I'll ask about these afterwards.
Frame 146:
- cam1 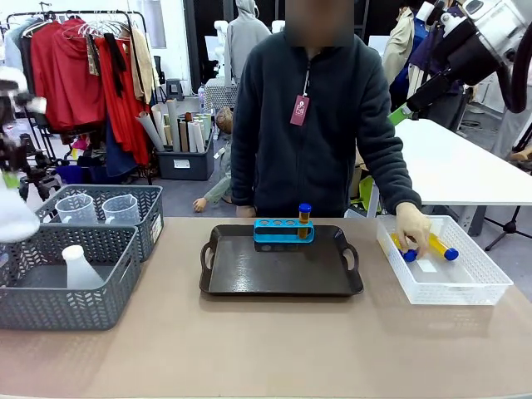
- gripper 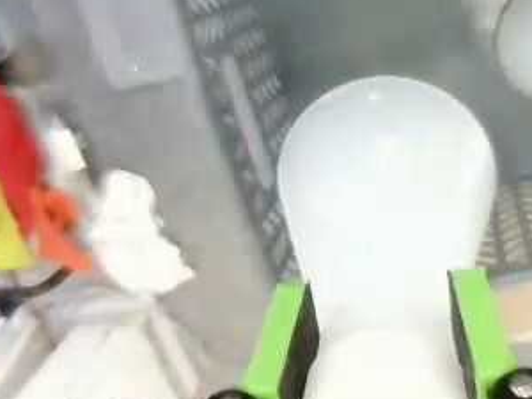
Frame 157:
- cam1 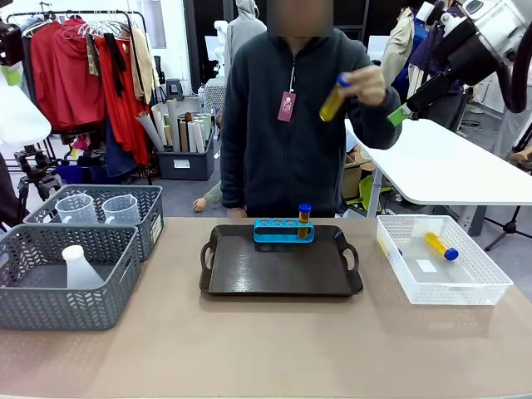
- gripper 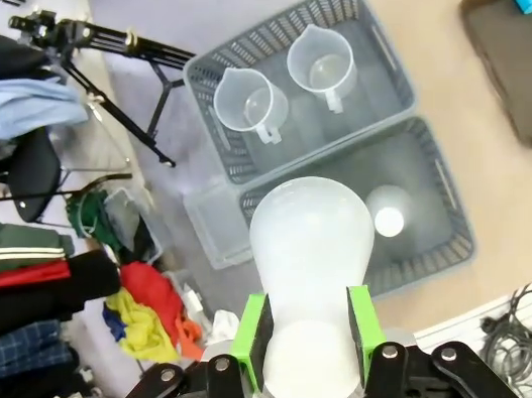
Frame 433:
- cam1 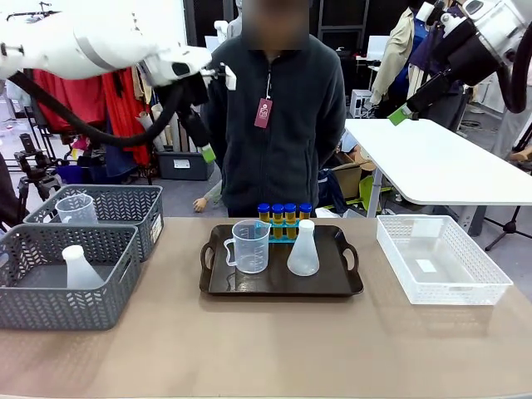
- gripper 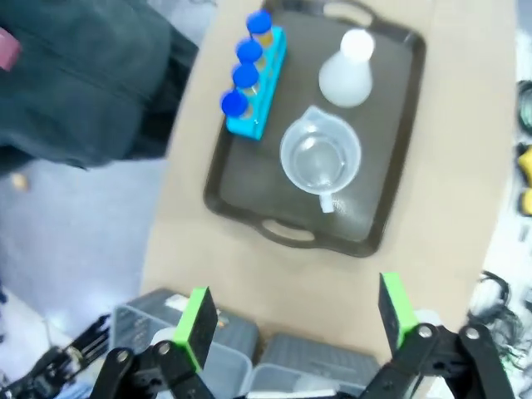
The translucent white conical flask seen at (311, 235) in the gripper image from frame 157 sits 18.7 cm from the camera.
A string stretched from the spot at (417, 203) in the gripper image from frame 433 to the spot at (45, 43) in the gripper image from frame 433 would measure 60.3 cm.
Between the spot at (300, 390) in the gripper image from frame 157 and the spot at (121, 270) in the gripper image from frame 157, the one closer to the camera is the spot at (300, 390) in the gripper image from frame 157.
